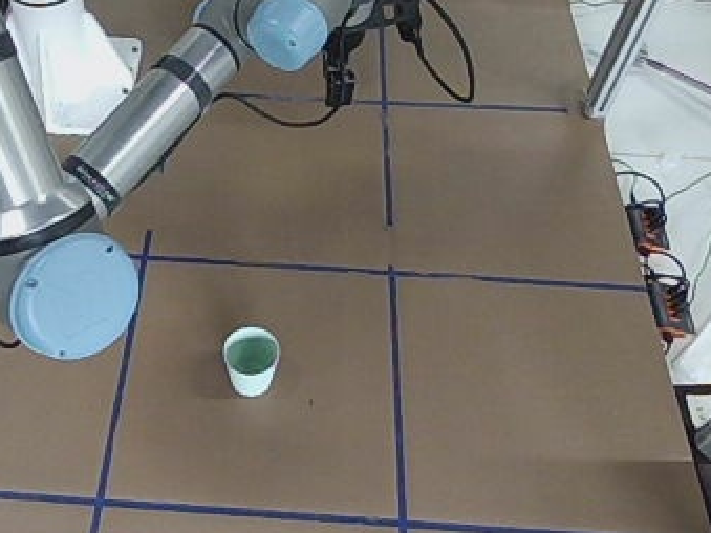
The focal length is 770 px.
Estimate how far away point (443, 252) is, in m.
1.26
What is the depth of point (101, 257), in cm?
67.7
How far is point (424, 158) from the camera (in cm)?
138.6
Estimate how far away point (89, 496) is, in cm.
103.0
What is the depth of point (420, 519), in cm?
101.0
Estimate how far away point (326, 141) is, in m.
1.40
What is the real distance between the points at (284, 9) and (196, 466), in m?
0.60
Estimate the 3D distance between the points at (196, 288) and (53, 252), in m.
0.57
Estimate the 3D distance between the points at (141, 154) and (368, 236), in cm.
52.7
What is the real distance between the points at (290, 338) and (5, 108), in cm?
63.4
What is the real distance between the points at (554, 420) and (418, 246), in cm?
34.5
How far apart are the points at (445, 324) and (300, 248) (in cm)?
26.0
